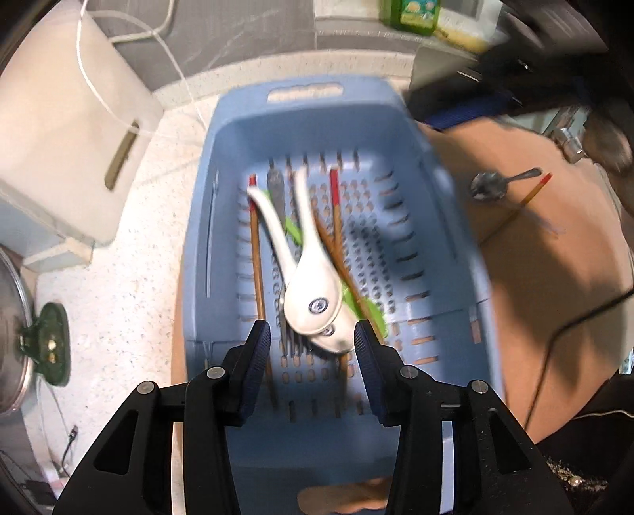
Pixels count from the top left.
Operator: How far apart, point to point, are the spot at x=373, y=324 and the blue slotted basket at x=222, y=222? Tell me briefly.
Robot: Just about 14.2 cm.
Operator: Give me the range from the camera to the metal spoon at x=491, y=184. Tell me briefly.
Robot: Roughly 19.6 cm from the viewpoint.
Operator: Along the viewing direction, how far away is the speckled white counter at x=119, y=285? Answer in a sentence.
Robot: I'd estimate 21.9 cm.
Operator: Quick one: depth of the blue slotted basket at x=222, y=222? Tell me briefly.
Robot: Estimated at 18.1 cm.
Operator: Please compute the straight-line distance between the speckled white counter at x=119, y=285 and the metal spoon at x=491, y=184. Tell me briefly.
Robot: 42.9 cm
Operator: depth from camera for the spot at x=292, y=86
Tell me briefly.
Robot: Roughly 19.5 cm.
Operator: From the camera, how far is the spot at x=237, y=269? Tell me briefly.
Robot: 19.7 cm or so.
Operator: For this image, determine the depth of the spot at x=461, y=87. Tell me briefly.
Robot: Close to 6.7 cm.
